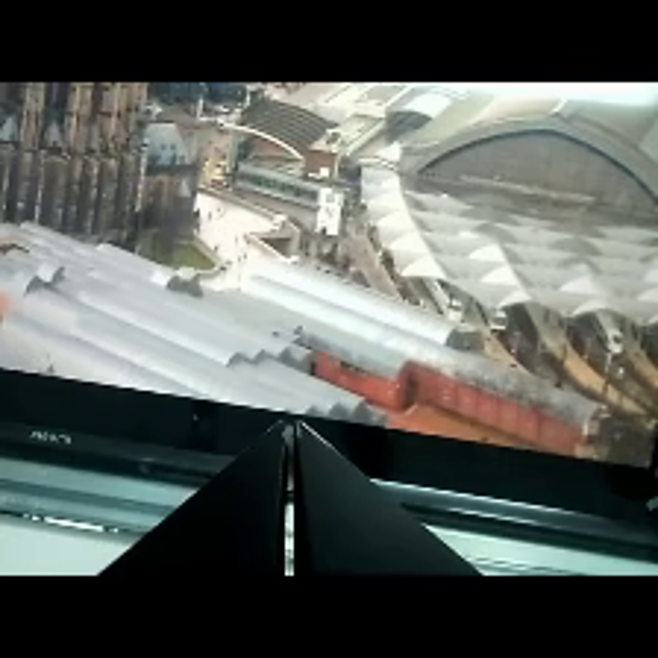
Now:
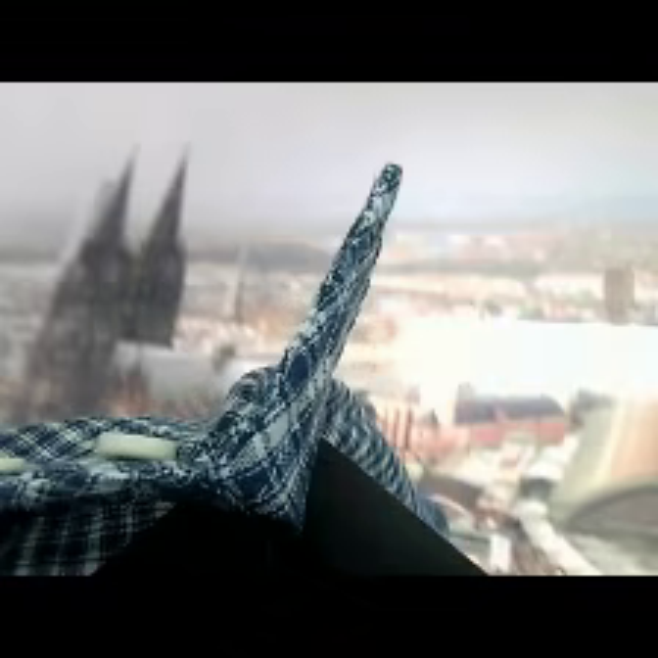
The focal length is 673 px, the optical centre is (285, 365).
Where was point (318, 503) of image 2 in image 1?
on the gripper
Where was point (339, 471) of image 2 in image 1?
on the gripper
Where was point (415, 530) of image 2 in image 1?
on the gripper
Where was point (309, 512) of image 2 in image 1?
on the gripper
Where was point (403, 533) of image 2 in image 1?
on the gripper
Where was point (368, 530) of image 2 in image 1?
on the gripper
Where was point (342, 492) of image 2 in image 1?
on the gripper
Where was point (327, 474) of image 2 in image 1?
on the gripper
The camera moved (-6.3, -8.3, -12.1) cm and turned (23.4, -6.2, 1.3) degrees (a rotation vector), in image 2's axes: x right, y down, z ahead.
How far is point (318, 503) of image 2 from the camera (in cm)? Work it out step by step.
Match in image 1: it moves with the camera, so can't triangulate
Estimated depth: about 10.7 cm
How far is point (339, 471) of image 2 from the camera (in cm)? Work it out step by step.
Match in image 1: it moves with the camera, so can't triangulate
Estimated depth: about 12.2 cm
